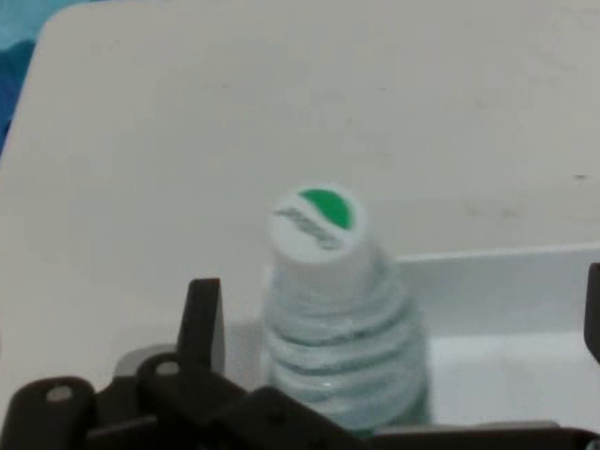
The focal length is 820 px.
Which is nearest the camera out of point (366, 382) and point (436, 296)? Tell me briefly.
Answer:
Of point (366, 382) and point (436, 296), nearest the camera position is point (366, 382).
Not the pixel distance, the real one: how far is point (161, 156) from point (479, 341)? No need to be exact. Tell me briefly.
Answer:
Between point (161, 156) and point (479, 341), the distance is 236 mm.
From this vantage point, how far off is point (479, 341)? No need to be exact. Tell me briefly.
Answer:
From the viewpoint of this photo, point (479, 341) is 429 mm away.
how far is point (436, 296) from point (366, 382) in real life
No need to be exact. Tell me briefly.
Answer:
Point (366, 382) and point (436, 296) sit about 127 mm from each other.
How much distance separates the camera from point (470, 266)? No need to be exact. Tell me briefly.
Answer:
In camera coordinates, point (470, 266) has a depth of 378 mm.
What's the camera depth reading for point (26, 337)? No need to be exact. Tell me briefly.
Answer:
Measured from the camera, point (26, 337) is 474 mm away.
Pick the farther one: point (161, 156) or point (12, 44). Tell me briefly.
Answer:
Seen from the camera, of point (161, 156) and point (12, 44) the further one is point (12, 44).
